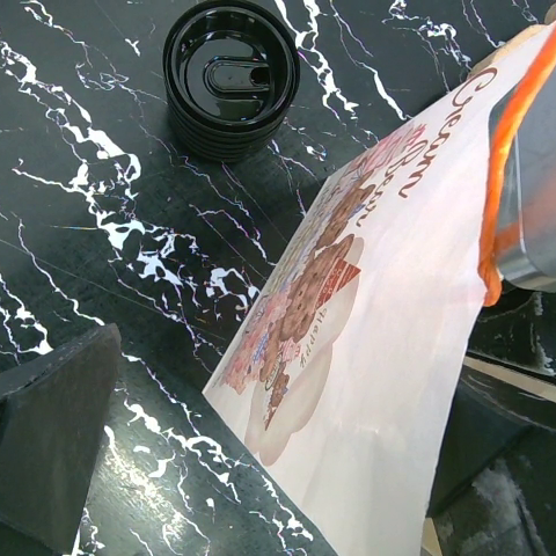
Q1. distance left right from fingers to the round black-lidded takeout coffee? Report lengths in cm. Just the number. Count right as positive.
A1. -1.9

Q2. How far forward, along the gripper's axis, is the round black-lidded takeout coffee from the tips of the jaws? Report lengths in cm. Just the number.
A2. 23.4

